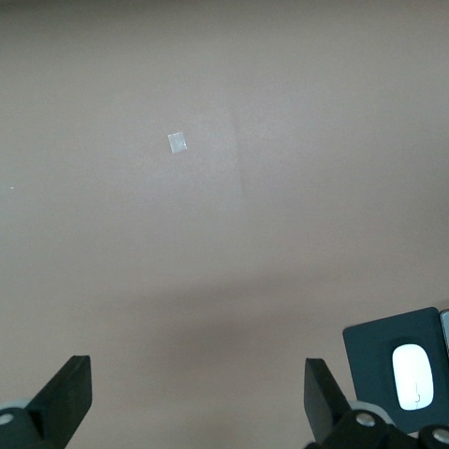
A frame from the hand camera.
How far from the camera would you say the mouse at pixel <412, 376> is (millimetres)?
598mm

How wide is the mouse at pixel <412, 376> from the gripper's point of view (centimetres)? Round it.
6cm

